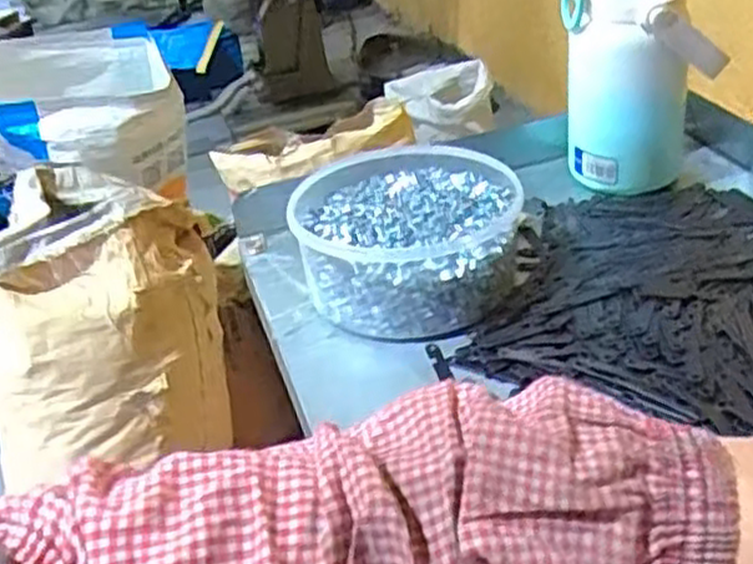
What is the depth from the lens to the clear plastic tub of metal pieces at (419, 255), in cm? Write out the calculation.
Opposite edges: (286, 218), (523, 218)
Real size across the view ~ 16.1 cm
Apparent size = 523 - 286 = 237 px
Focal length ~ 850 px
Depth = focal length * real size / apparent size = 850 * 16.1 / 237 = 57.7 cm
